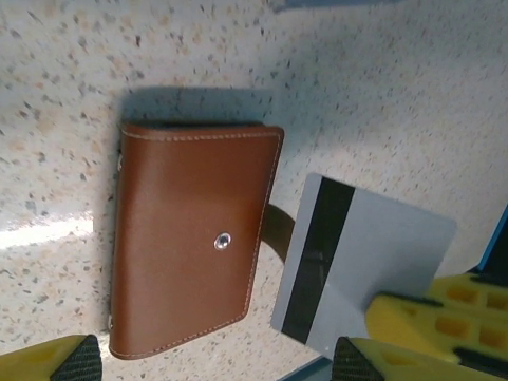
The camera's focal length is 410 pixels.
Toward the brown leather card holder at (195, 183), the striped credit card must move in the image in this vertical direction: up.
Centring the striped credit card horizontally in the photo means moving it to the left.
The striped credit card sits, compared with the brown leather card holder at (195, 183), to the right in the photo.
